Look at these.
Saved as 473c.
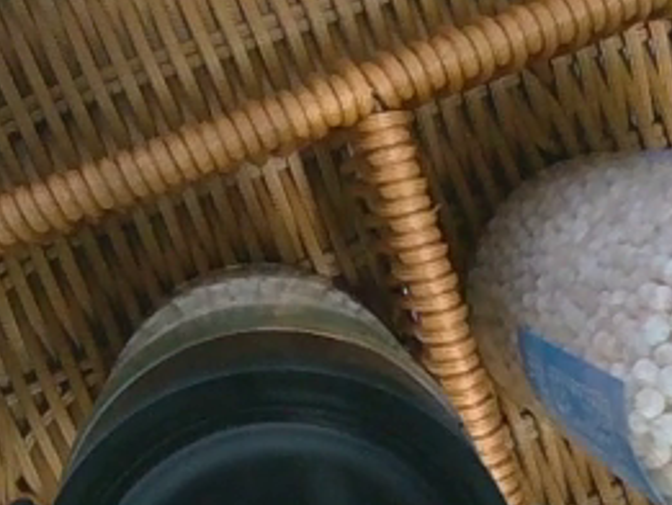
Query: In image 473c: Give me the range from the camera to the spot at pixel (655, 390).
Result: Its depth is about 14.4 centimeters.
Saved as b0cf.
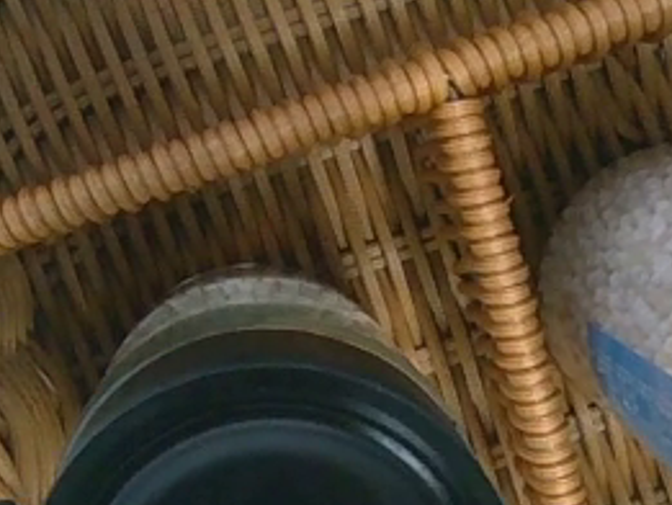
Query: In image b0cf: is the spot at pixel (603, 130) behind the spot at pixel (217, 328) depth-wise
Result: Yes.
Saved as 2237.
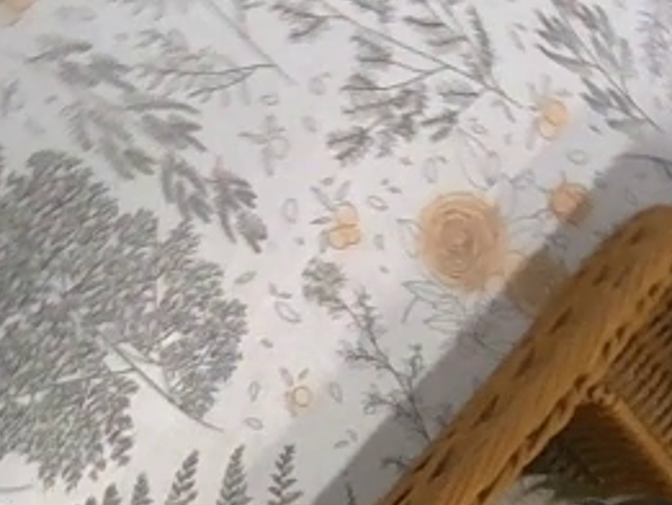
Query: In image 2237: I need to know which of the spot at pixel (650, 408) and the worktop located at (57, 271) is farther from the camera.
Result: The spot at pixel (650, 408) is the farther one.
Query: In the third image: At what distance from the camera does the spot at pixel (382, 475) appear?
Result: The spot at pixel (382, 475) sits about 42.8 centimeters away.
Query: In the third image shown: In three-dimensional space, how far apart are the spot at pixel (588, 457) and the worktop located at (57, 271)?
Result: Straight line: 21.8 centimeters.
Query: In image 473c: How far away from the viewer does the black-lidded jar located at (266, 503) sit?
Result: Close to 12.6 centimeters.
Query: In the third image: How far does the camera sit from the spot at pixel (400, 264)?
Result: The camera is 44.1 centimeters from the spot at pixel (400, 264).
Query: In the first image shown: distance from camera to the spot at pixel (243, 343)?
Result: The depth is 13.9 centimeters.
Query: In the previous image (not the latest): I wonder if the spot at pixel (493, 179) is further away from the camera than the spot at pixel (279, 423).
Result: Yes.
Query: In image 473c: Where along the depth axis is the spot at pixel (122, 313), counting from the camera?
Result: 23.6 centimeters or so.
